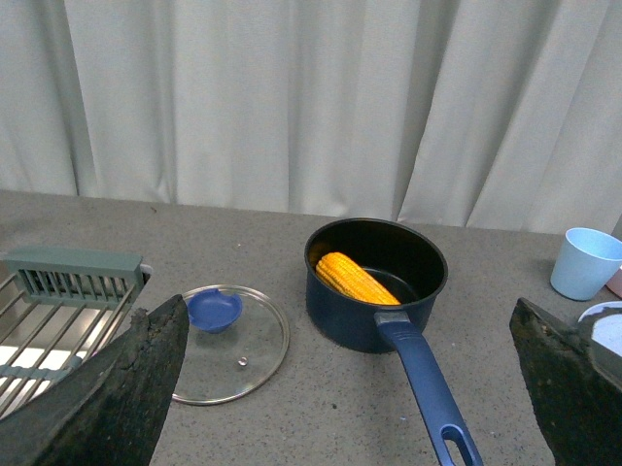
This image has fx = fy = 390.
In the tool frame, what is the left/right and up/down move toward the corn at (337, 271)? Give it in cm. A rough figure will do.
right 2 cm; down 21 cm
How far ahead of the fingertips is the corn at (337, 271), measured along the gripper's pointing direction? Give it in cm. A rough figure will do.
roughly 33 cm
